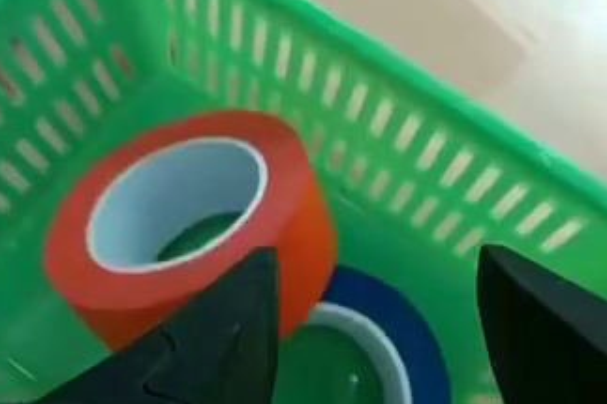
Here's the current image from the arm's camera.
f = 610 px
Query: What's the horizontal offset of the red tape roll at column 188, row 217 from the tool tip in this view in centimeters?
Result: 4.7 cm to the left
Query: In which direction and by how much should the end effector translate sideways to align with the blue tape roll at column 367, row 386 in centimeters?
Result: 0.2 cm to the left
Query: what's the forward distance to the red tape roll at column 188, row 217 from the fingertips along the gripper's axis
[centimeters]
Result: 4.6 cm
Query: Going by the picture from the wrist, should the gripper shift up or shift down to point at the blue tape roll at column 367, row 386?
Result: down
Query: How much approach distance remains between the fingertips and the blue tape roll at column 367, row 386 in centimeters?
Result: 3.4 cm
